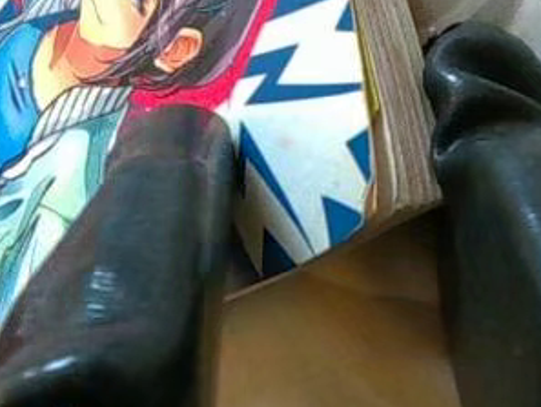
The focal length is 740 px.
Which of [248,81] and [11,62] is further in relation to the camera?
[11,62]

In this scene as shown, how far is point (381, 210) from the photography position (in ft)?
0.272

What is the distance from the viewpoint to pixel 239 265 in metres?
0.095

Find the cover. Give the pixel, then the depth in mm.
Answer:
(66,31), 141 mm

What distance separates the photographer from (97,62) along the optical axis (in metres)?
0.133

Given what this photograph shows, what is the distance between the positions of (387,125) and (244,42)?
0.027 m

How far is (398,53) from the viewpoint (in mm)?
91

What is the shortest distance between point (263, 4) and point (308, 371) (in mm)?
51

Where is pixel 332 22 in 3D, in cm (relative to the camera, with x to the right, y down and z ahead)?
(0.8, -2.3, 9.2)

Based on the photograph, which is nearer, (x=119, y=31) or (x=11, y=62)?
(x=119, y=31)

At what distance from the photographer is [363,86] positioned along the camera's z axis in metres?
0.087

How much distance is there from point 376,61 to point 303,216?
2.1 cm

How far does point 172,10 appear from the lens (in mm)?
117

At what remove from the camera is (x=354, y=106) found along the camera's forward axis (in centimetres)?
8.7

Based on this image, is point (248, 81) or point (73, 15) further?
point (73, 15)

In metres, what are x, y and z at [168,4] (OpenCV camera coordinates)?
(-0.016, -0.032, 0.118)

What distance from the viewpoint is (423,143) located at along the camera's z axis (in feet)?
0.280
